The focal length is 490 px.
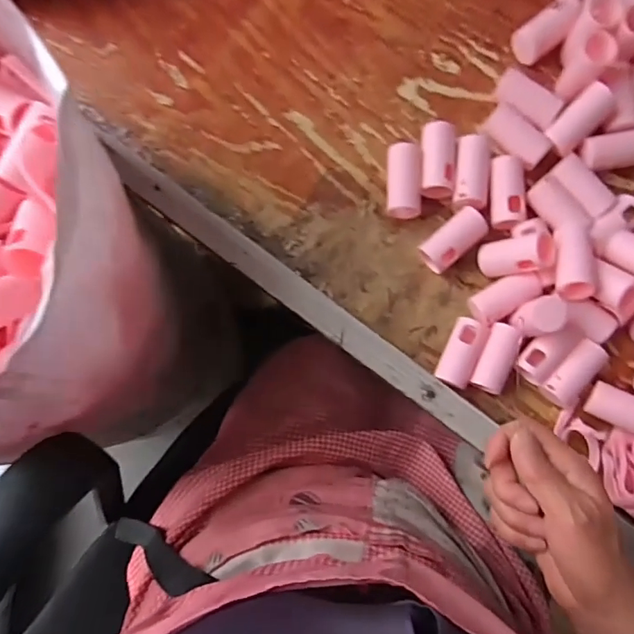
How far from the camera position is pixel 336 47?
1.667ft

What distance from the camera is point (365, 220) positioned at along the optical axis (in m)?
0.486

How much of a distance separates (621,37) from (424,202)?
22.3 cm

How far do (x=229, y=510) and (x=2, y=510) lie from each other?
0.168 m

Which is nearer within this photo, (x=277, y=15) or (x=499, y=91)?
(x=499, y=91)

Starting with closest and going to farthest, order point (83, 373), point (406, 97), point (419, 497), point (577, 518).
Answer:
point (577, 518) < point (83, 373) < point (419, 497) < point (406, 97)

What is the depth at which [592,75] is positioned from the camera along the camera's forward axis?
0.444 metres

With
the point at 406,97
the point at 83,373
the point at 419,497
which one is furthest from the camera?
the point at 406,97

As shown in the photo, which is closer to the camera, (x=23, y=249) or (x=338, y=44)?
(x=23, y=249)

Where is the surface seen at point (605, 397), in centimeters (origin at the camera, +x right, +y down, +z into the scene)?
(26.5, 7.3, 42.0)

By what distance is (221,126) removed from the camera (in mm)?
508

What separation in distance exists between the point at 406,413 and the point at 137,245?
0.318 meters

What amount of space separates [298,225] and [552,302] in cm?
24.5

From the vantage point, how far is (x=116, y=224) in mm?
384

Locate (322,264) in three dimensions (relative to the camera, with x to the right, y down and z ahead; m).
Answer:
(0.008, -0.049, 0.482)

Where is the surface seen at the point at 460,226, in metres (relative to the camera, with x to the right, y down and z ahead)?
(0.133, -0.081, 0.445)

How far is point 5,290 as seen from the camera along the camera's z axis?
0.386 meters

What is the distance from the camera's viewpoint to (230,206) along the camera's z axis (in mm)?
495

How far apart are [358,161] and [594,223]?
23.2 cm

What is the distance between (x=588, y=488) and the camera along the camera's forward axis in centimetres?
27.6

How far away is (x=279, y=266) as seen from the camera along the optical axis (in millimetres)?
466

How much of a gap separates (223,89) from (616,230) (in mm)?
398

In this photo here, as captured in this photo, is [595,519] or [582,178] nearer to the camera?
[595,519]
